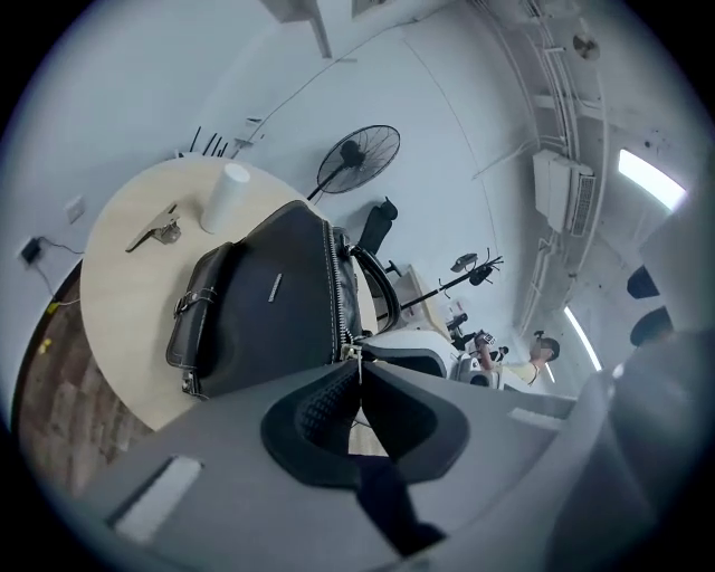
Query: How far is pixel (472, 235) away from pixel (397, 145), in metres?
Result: 1.723
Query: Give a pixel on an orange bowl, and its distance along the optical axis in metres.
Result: Not in frame
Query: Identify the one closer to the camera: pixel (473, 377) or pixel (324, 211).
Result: pixel (473, 377)
